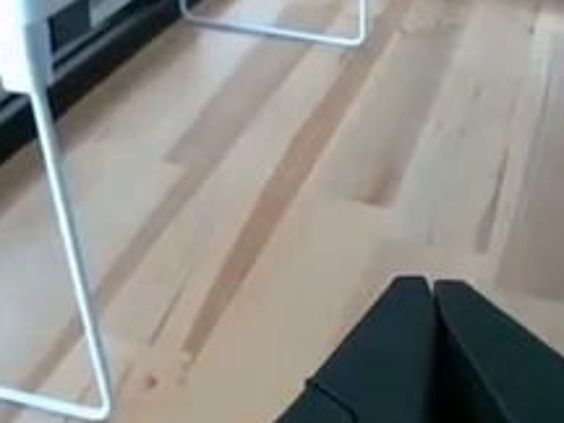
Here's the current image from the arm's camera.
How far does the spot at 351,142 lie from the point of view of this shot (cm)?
approximately 44.2 cm
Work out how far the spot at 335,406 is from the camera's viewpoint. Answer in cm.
approximately 7.1 cm
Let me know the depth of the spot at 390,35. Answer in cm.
approximately 56.3 cm
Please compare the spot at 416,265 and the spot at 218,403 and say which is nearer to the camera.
the spot at 218,403
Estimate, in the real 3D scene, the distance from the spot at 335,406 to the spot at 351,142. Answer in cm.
approximately 37.6 cm
